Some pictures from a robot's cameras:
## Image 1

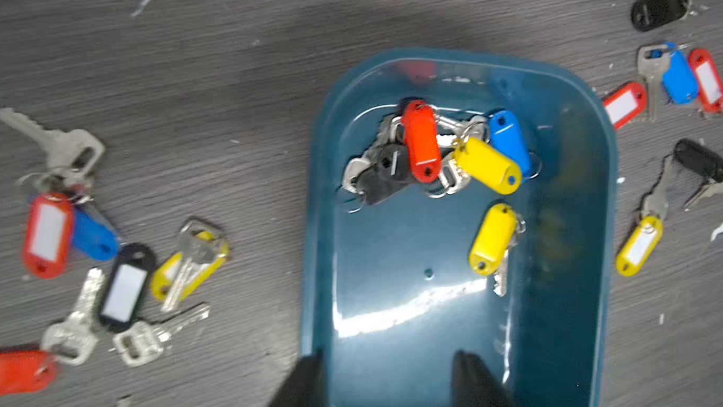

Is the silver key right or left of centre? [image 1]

left

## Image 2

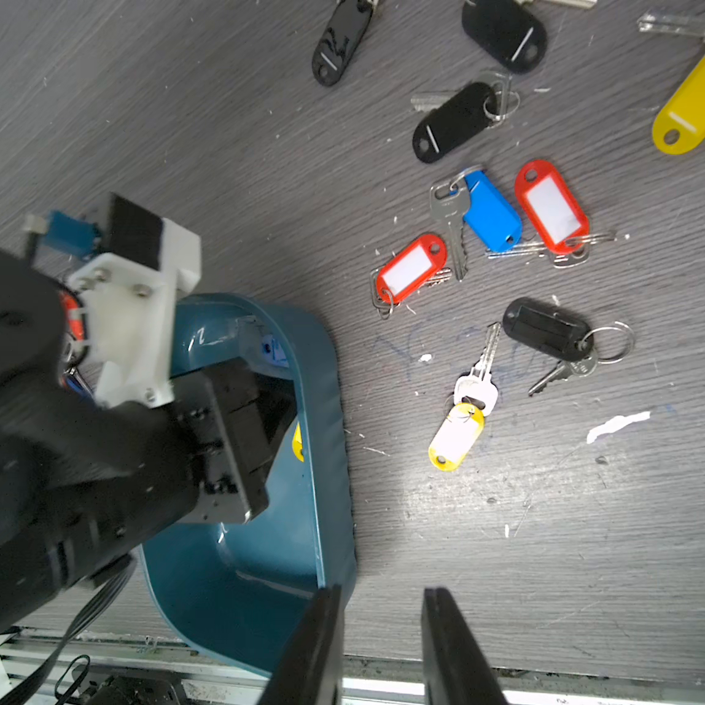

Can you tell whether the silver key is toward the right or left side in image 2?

right

